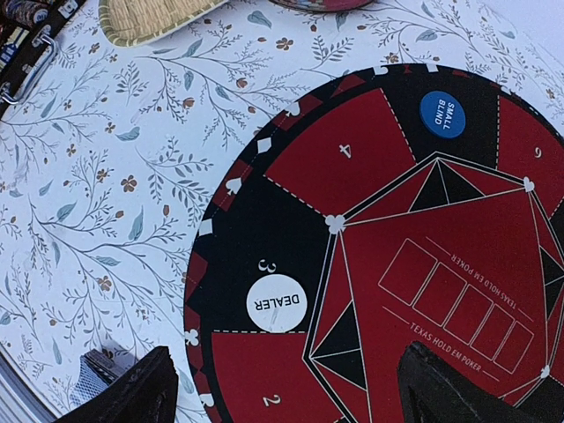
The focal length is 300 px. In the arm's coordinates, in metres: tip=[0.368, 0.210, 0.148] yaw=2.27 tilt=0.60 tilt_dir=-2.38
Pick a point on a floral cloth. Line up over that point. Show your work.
Floral cloth: pixel (118, 150)
Going straight down, the gripper lands at: (294, 304)
Offset right in the image ≈ -0.165 m
Offset up in the image ≈ 0.138 m
Image right, in the arm's axes = (cos(yaw), sin(yaw)) = (cos(2.27), sin(2.27)) = (-0.644, 0.765)
Image up, in the arm's axes = (-sin(yaw), cos(yaw)) = (-0.765, -0.644)
Move = offset right × image right + offset up × image up = -0.165 × (-0.644, 0.765) + 0.138 × (-0.765, -0.644) = (0.001, -0.215) m
Target = tip + move = (0.368, 0.210) + (0.001, -0.215) = (0.369, -0.005) m
Length of the move = √(0.001² + (-0.215)²) = 0.215 m
Already lined up (within 0.02 m)? 0.215 ≥ 0.02, so no
